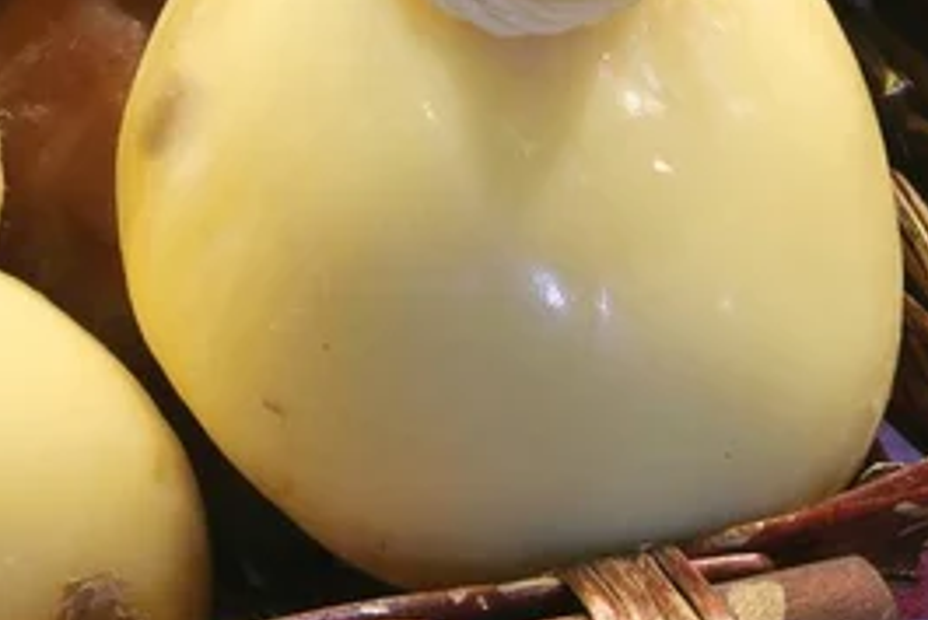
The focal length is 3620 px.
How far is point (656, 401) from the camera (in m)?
0.587
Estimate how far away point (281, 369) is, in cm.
59.3
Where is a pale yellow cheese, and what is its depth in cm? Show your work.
Position in the image: (506, 243)
Edge pixels: (127, 124), (891, 355)
Span in the image = sqrt((891 - 127)^2 + (355 - 124)^2) = 798 px
Actual span ≈ 13.0 cm
Depth = focal length * actual span / span in the image = 3620 * 13.0 / 798 = 59.0 cm
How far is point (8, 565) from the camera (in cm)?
58.3
